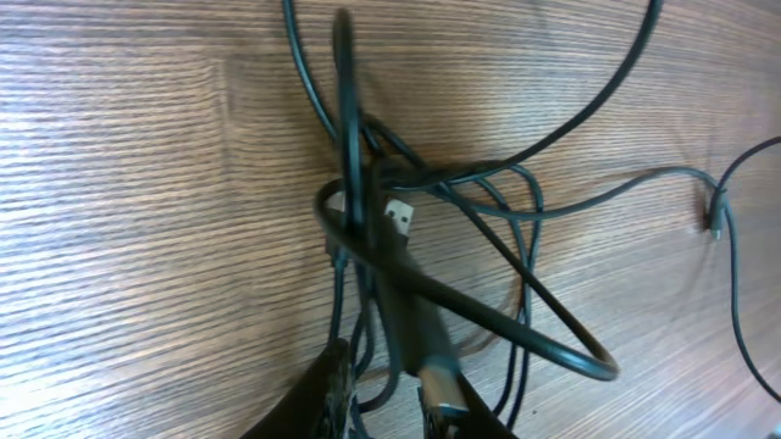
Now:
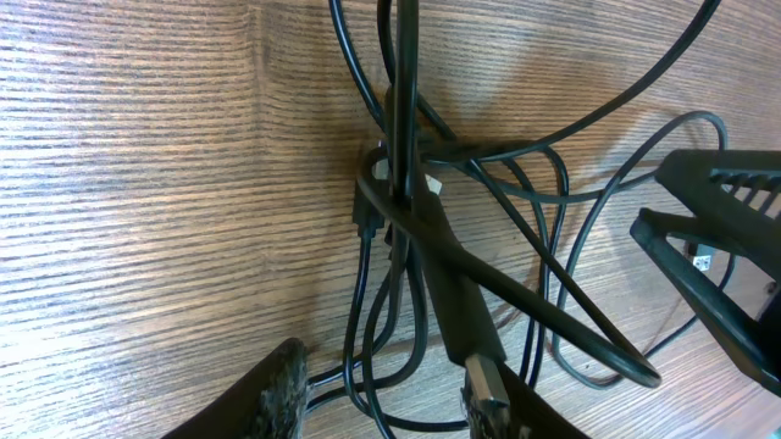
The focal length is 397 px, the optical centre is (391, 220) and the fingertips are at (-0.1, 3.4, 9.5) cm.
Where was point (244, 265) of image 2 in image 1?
[225, 302]
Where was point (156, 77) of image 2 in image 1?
[126, 133]
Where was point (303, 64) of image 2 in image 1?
[268, 107]
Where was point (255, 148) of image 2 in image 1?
[227, 190]
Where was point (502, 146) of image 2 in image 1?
[471, 167]
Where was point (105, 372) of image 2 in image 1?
[94, 418]
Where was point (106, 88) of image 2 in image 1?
[79, 148]
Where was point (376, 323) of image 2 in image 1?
[357, 349]
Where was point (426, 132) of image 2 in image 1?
[394, 160]
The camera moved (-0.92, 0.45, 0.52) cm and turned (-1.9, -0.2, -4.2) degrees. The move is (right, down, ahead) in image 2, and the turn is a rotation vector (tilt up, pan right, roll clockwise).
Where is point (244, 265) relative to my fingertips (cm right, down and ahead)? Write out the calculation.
In image 1: (225, 302)
Lens distortion: small
With the camera's turn undone = (225, 302) rotated by (1.9, 0.2, 4.2) degrees = (223, 276)
Parallax in x = 223 - 244 = -21 px
Pixels from centre = 223 - 391 = -168 px
Depth = (focal length * move right - pixels from centre * move ahead) / parallax = (397 * (-0.92) - (-168) * 0.52) / (-21) = (-365.24 - (-87.36)) / (-21) = -277.88 / (-21) = 13.2 cm
Right of the camera = (x - centre x) * depth / focal length = (244 - 391) * 13.2 / 397 = -4.9 cm
Down from the camera = (y - centre y) * depth / focal length = (265 - 220) * 13.2 / 397 = 1.5 cm
From the fingertips = (right, down, depth) - fingertips = (-4.9, 1.5, 13.2) - (-0.1, 3.4, 9.5) = (-4.8, -1.9, 3.7) cm
Would the fingertips close on that exact spot? no
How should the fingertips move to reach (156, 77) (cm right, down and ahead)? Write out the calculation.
In image 1: (126, 133)
Lens distortion: small
With the camera's turn undone = (126, 133) rotated by (1.9, 0.2, 4.2) degrees = (133, 100)
Parallax in x = 133 - 156 = -23 px
Pixels from centre = 133 - 391 = -258 px
Depth = (focal length * move right - pixels from centre * move ahead) / parallax = (397 * (-0.92) - (-258) * 0.52) / (-23) = (-365.24 - (-134.16)) / (-23) = -231.08 / (-23) = 10.0 cm
Right of the camera = (x - centre x) * depth / focal length = (156 - 391) * 10.0 / 397 = -5.9 cm
Down from the camera = (y - centre y) * depth / focal length = (77 - 220) * 10.0 / 397 = -3.6 cm
From the fingertips = (right, down, depth) - fingertips = (-5.9, -3.6, 10.0) - (-0.1, 3.4, 9.5) = (-5.8, -7.0, 0.5) cm
Would the fingertips close on that exact spot? no
